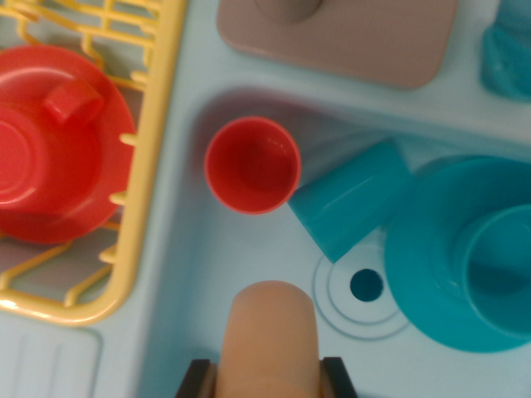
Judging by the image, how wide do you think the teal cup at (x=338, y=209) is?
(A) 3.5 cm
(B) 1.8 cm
(A) 3.5 cm
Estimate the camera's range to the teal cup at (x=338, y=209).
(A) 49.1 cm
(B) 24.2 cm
(B) 24.2 cm
